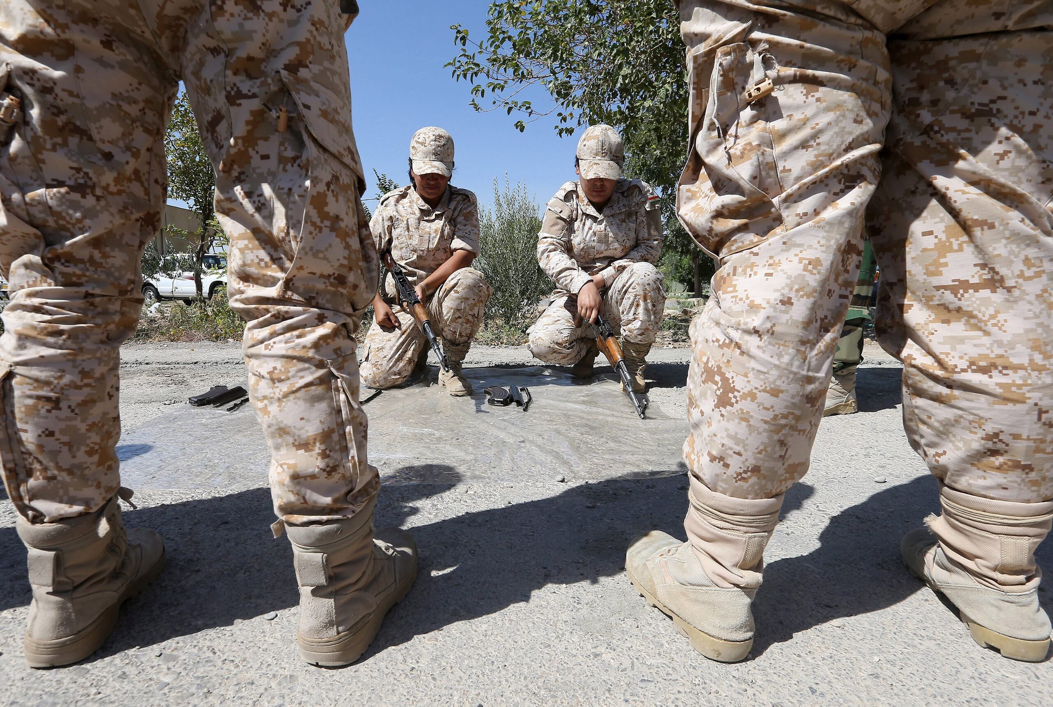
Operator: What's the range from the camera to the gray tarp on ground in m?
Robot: 1.95 meters.
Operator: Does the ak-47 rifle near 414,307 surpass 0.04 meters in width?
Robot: Yes.
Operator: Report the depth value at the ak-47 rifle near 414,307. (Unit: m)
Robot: 2.67 meters.
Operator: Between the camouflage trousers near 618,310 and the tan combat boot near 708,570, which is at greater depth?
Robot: The camouflage trousers.
